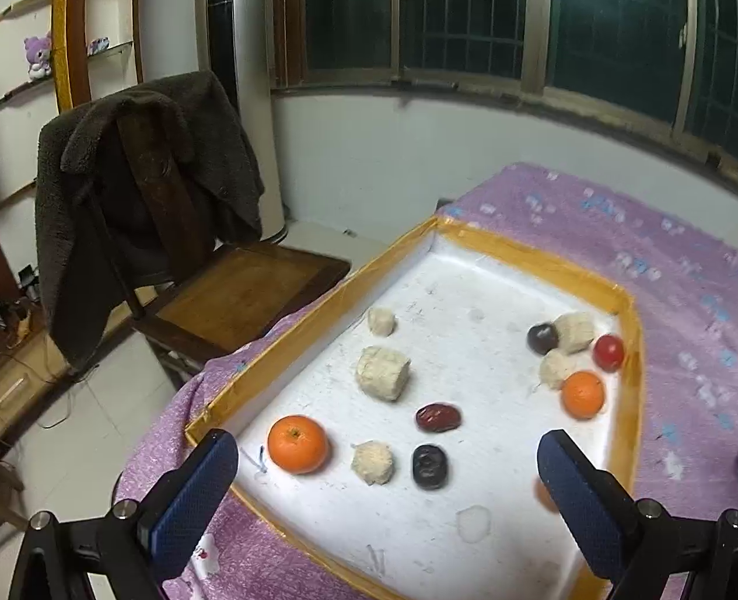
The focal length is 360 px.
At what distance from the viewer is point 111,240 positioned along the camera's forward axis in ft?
2.057

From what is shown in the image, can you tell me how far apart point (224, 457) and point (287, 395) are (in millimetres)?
146

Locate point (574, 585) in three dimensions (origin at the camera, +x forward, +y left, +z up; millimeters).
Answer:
(124, -111, -153)

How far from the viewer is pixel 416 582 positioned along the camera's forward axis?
0.142m

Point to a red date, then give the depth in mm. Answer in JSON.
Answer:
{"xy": [439, 418], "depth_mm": 210}

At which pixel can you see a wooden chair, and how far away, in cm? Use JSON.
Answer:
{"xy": [252, 288], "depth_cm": 83.8}

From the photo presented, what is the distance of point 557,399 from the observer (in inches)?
9.27

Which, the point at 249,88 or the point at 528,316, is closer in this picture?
the point at 528,316

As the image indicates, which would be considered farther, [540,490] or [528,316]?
[528,316]

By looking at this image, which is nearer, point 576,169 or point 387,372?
point 387,372

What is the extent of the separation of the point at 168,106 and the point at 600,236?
0.894 meters

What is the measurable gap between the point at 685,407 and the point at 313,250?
187.4 cm

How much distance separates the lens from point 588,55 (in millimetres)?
1001

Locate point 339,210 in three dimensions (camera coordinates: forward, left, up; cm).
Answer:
(198.2, 16.9, 50.5)

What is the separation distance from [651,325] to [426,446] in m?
0.302

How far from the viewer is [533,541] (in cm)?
15.4

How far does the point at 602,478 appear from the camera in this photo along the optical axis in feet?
0.225

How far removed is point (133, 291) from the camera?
719 millimetres

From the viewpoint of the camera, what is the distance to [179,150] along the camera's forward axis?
73.2cm
